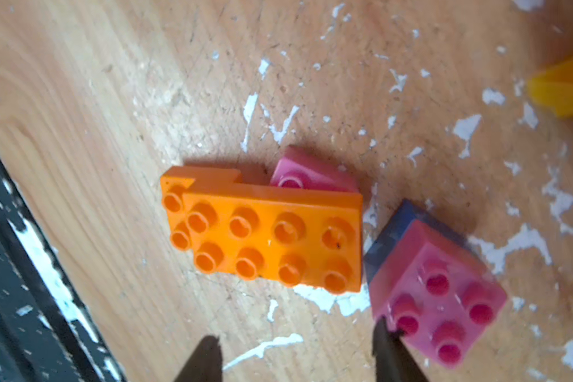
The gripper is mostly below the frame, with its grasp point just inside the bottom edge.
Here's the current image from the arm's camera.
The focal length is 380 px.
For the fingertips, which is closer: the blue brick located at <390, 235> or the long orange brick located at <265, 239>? The fingertips lie closer to one of the blue brick located at <390, 235> and the long orange brick located at <265, 239>: the long orange brick.
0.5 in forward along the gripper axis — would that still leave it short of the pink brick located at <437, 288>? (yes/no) Yes.
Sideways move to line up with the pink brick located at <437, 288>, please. For the fingers to line up with the pink brick located at <437, 288>, the hand should shift 1.7 in to the right.
